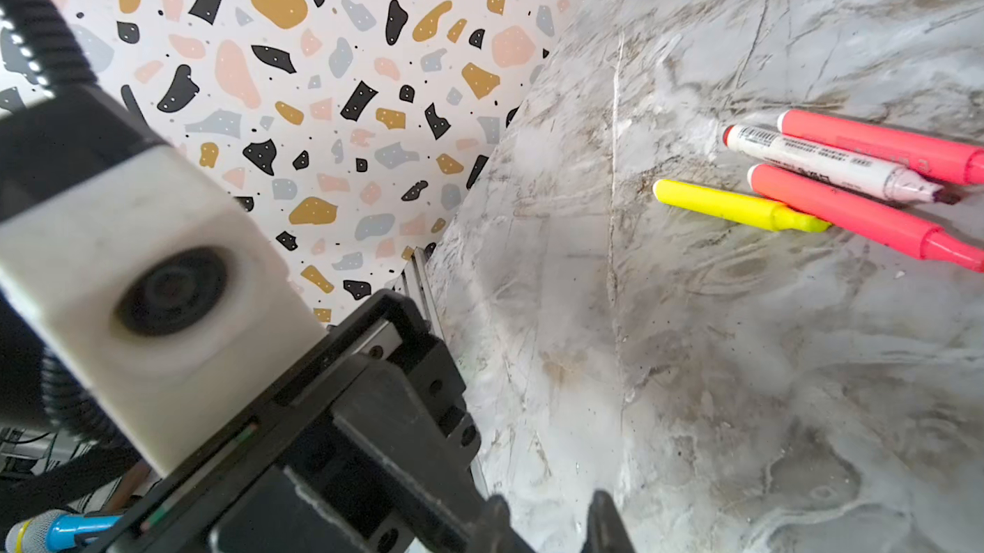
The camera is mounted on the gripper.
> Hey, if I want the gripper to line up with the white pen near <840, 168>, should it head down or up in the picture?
up
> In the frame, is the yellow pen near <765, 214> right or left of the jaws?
right
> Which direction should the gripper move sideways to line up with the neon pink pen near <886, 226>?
right
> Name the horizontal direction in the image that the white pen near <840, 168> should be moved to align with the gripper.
left
